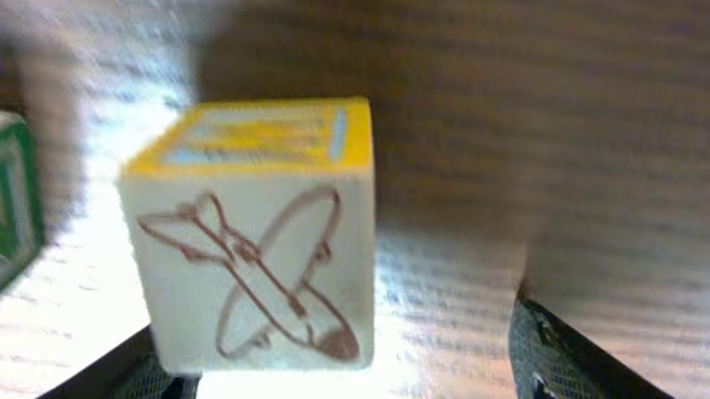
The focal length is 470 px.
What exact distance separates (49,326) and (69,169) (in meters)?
0.039

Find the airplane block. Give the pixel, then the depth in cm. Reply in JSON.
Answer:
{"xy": [252, 242], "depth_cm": 5.5}

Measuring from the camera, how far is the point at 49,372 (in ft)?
0.343

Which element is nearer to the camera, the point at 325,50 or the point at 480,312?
the point at 325,50

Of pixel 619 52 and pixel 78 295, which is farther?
pixel 78 295

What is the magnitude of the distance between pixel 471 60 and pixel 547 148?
0.021 meters

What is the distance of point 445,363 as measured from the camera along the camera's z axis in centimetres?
10.3

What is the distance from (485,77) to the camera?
0.247ft

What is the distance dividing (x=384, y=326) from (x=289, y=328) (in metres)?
0.042

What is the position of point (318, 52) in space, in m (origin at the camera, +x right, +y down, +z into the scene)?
(-0.006, -0.024, 0.073)

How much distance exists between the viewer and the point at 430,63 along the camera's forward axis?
7.4cm

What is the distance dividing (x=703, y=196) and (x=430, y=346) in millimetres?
60

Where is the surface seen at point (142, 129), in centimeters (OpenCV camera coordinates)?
(-3.7, -1.2, 7.9)

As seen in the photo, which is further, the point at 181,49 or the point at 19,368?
the point at 19,368

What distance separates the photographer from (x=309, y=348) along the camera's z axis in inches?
2.42

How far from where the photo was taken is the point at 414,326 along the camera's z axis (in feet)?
0.323

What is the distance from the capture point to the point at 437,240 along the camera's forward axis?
8.9 cm

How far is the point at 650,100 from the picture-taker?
0.077 metres
